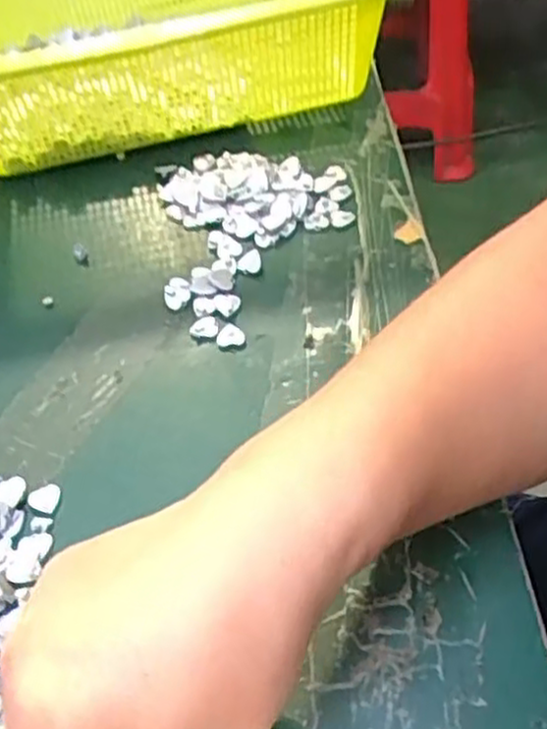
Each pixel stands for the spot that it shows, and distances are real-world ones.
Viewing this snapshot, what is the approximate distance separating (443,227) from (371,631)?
4.726 ft

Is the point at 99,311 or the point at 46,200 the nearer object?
the point at 99,311

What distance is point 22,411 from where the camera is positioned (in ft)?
1.098

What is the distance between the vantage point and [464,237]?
5.286 ft

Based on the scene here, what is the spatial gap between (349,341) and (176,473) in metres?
0.096

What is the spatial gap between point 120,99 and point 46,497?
0.247 metres

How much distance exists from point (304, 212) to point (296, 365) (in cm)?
10.0

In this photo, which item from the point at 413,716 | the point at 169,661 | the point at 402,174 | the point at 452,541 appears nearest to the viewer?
the point at 169,661

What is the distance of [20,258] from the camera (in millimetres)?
401

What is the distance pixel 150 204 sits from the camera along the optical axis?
1.376 ft

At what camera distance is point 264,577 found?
0.608ft

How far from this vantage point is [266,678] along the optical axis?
0.181 meters

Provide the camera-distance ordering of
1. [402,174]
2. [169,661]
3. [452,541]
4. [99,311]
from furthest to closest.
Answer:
[402,174] > [99,311] > [452,541] > [169,661]

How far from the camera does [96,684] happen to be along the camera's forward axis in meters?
0.168

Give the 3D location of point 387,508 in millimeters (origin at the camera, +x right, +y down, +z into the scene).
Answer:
(31, 39, 204)

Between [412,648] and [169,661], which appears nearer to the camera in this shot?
[169,661]

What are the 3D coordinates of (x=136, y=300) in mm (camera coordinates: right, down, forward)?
(-64, -29, 376)

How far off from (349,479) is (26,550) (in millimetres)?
144

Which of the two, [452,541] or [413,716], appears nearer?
[413,716]

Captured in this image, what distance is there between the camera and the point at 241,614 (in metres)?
0.180

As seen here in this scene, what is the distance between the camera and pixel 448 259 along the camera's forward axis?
1.567 m

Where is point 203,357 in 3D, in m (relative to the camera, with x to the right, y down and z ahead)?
(-0.030, -0.002, 0.345)
